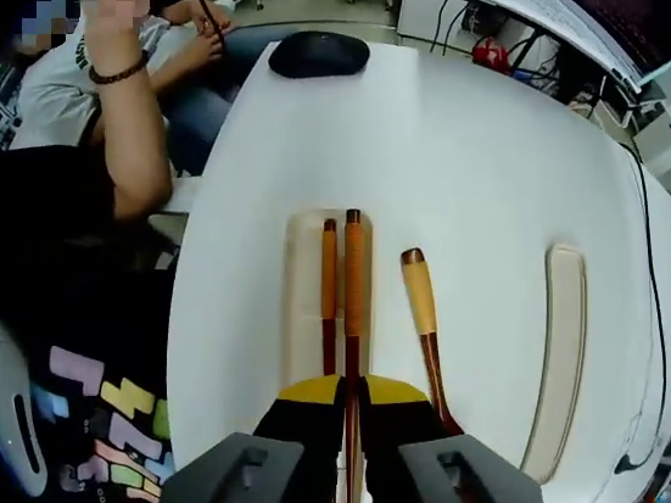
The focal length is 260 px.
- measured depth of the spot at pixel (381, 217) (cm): 17.2
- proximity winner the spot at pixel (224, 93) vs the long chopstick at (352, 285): long chopstick at (352, 285)
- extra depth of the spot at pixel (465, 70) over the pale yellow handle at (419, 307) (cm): 5.9
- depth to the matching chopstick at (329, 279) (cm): 15.5
